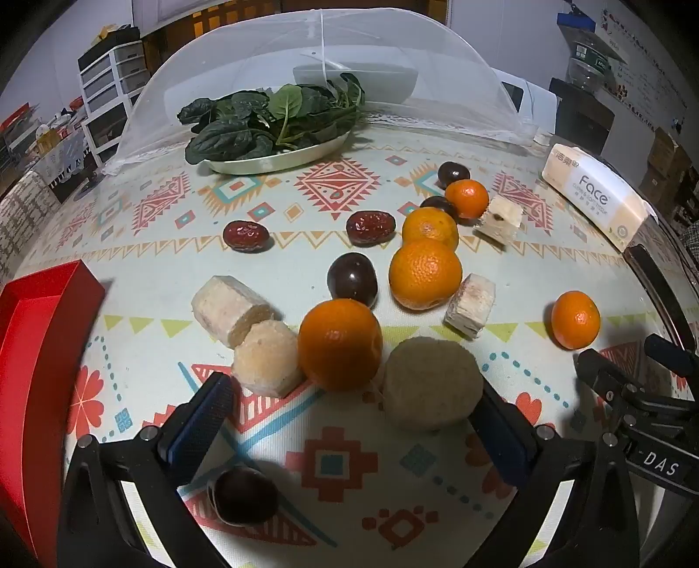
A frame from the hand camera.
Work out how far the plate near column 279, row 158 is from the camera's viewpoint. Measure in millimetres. The plate near column 279, row 158 sits about 207 mm away.
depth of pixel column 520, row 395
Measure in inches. The camera is 4 in from pixel column 520, row 395.
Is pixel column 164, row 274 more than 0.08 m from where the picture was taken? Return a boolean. true
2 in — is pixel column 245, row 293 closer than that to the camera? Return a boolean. false
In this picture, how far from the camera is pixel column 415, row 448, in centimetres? Looks like 10 cm.
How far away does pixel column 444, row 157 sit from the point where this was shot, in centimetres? Somewhere near 25 cm.
